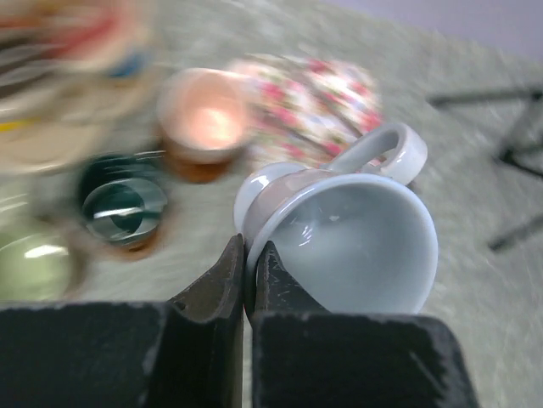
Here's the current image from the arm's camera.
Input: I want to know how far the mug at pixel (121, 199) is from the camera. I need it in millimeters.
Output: ~347 mm
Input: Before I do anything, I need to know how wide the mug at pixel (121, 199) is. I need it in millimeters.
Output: ~82 mm
